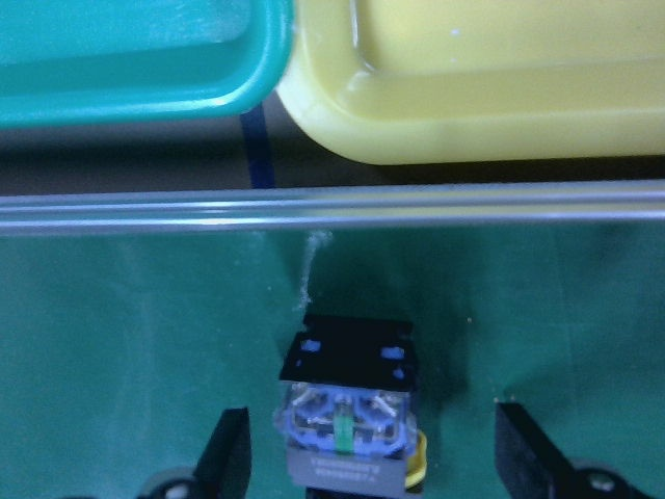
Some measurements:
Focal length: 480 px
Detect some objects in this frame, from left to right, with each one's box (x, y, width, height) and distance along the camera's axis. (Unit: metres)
- teal plastic tray: [0, 0, 293, 128]; 0.184 m
- yellow plastic tray: [278, 0, 387, 164]; 0.163 m

